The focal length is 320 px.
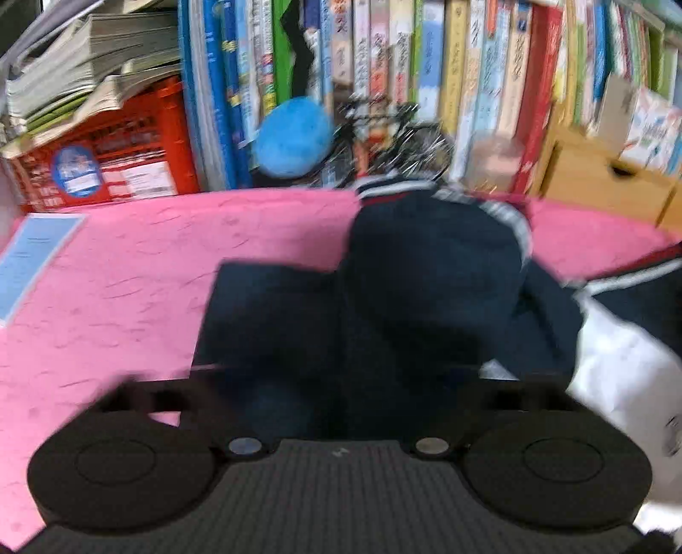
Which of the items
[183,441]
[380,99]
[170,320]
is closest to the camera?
[183,441]

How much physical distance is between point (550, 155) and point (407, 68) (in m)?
0.176

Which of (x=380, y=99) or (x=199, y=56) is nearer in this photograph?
(x=199, y=56)

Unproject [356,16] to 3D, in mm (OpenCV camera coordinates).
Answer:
(14, -237, 220)

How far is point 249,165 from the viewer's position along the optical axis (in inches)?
11.59

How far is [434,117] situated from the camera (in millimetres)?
300

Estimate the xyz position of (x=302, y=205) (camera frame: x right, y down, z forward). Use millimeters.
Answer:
(-34, -63, 277)

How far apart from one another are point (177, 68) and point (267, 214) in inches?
6.52

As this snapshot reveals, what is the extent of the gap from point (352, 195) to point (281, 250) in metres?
0.087

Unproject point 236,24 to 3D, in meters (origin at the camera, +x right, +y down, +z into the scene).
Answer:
(-0.091, -0.219, 0.202)

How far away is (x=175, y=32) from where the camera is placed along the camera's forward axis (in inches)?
8.07

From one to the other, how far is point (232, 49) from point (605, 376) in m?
0.380

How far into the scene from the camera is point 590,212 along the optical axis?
289 millimetres

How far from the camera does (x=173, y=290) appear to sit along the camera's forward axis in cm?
20.6

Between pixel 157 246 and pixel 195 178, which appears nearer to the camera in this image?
pixel 157 246

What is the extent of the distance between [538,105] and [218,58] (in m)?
0.308

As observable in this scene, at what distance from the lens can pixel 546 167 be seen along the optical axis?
279 millimetres

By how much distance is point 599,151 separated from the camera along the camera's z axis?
0.251m

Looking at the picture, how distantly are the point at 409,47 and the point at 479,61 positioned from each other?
74 millimetres

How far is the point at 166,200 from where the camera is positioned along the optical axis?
0.930 feet

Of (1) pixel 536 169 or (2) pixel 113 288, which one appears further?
(1) pixel 536 169

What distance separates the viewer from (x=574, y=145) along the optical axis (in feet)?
0.830

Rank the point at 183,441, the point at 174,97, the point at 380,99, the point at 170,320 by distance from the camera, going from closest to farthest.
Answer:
the point at 183,441, the point at 170,320, the point at 174,97, the point at 380,99
